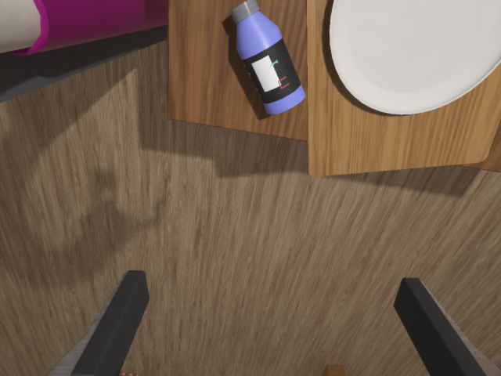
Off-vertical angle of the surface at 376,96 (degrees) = 69
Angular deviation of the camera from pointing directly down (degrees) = 32
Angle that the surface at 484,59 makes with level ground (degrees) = 22
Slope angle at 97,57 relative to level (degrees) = 90
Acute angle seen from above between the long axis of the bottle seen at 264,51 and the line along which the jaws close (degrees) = 62
